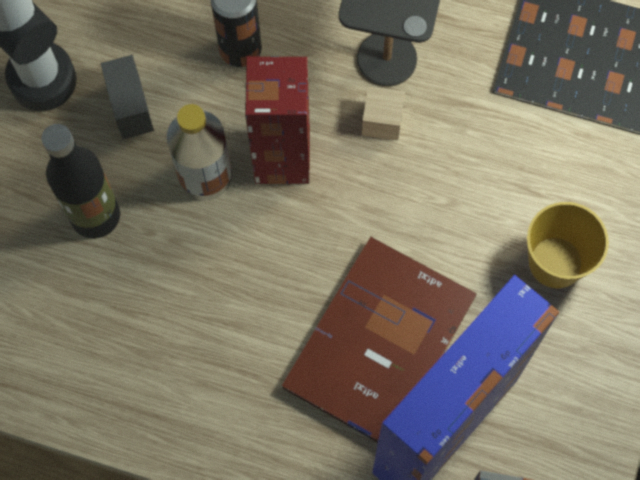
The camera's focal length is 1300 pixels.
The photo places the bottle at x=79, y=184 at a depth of 5 ft.
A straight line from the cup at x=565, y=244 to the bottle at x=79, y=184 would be 2 ft long.
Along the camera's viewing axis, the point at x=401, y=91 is 5 ft out.
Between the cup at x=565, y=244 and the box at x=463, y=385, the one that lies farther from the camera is the cup.
